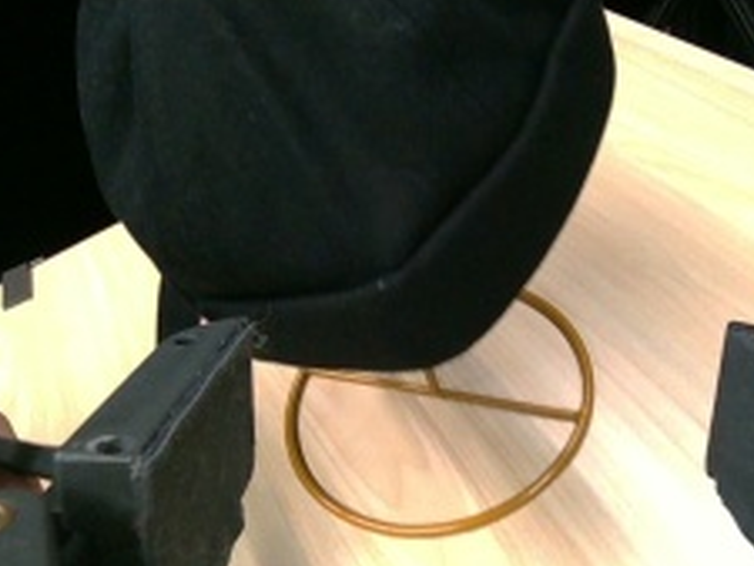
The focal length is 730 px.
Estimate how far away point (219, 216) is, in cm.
18.7
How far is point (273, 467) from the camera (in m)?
0.370
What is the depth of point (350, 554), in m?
0.327
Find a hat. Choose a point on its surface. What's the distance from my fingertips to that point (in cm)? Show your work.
Where the fingertips would meet: at (468, 353), depth ~ 11.2 cm
Hat: at (350, 112), depth ~ 17.1 cm
Forward = object depth - fingertip depth = 17.1 - 11.2 = 5.9 cm
Right of the fingertips ~ -2.3 cm
Down from the fingertips ~ -5.3 cm
Straight-line distance = sqrt(forward**2 + right**2 + down**2) = sqrt(5.9**2 + (-2.3)**2 + (-5.3)**2) = 8.3 cm
